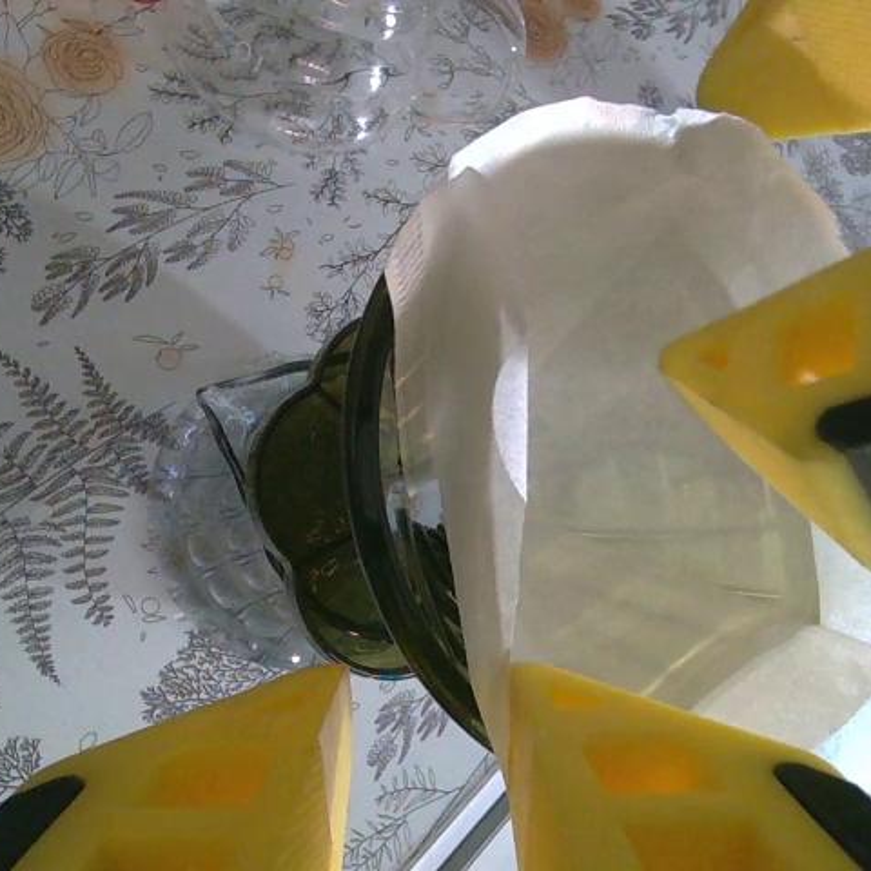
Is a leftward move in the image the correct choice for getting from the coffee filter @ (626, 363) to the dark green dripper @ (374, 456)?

yes

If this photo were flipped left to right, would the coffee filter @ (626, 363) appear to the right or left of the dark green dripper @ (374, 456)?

left

